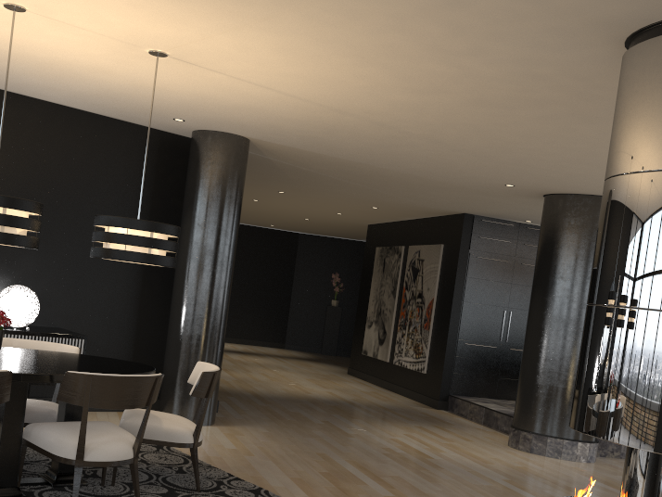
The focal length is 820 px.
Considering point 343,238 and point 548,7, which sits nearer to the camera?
point 548,7

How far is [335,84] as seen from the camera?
547cm

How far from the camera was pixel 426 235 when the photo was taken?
12464 millimetres

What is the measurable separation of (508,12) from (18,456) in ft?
11.2

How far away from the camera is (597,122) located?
560cm

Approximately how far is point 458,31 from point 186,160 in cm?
447

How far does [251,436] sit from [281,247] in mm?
11819

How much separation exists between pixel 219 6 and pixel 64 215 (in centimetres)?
371

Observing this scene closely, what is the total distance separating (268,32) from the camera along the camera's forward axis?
4.56 metres

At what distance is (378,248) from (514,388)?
3.72 metres

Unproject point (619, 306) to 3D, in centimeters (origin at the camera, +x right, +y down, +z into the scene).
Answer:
(127, 26, 364)

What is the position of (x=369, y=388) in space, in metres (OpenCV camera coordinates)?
(0.61, 2.21, 12.87)

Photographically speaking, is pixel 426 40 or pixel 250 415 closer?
pixel 426 40

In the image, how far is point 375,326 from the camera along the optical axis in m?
13.8

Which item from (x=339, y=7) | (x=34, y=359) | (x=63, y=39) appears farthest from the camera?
(x=63, y=39)

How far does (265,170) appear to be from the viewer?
974cm

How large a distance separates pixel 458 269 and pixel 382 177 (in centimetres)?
269

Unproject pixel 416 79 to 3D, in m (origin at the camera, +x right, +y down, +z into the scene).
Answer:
(0.52, -1.02, 5.10)

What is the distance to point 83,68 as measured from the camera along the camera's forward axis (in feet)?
19.3

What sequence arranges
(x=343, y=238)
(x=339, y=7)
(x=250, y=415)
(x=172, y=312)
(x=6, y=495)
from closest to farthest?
(x=339, y=7), (x=6, y=495), (x=172, y=312), (x=250, y=415), (x=343, y=238)

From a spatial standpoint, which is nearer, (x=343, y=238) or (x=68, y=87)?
(x=68, y=87)

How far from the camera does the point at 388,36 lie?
4373mm

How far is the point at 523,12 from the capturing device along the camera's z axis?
3813 mm
